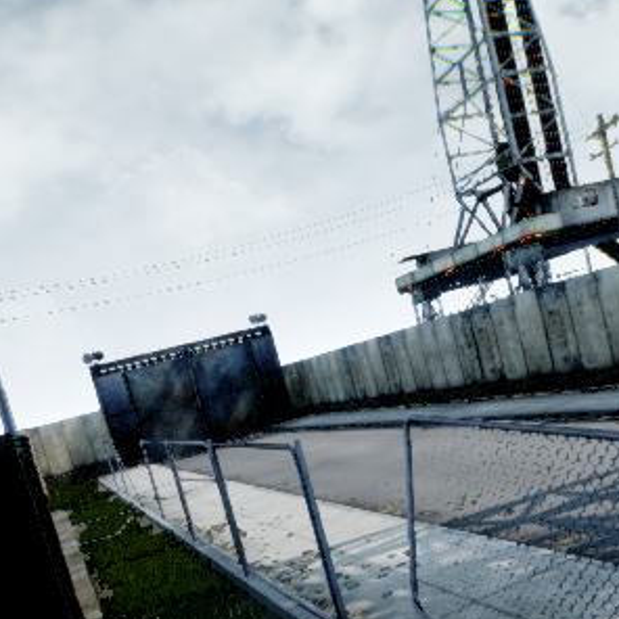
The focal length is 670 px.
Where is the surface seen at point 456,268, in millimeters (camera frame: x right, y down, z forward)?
(8464, -1822, 40112)

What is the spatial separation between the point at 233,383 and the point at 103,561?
2715 cm

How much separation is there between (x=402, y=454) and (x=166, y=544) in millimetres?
7575

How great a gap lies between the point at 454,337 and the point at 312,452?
734 centimetres

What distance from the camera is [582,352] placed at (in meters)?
21.0

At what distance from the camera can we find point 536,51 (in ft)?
141

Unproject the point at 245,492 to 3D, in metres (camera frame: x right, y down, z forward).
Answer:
(-1.79, 5.21, 17.95)

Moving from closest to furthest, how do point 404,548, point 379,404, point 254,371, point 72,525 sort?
point 404,548, point 72,525, point 379,404, point 254,371

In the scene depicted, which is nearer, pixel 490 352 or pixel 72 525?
pixel 72 525

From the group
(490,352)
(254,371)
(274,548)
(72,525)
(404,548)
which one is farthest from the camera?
(254,371)

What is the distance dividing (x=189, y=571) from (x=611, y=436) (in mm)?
9417

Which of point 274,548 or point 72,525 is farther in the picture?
point 72,525

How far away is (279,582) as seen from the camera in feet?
29.0

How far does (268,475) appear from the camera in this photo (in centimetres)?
2140

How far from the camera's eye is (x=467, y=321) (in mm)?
25889

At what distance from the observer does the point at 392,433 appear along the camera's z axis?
23.9 m

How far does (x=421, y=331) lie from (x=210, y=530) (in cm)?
1698

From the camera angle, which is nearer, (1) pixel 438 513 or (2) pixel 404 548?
(2) pixel 404 548

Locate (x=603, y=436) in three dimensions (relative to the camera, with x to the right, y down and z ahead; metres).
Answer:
(1.62, 0.73, 3.65)

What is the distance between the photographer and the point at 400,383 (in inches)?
1226

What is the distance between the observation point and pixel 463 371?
26.6m

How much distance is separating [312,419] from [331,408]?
1.54 metres

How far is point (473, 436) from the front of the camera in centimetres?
1880
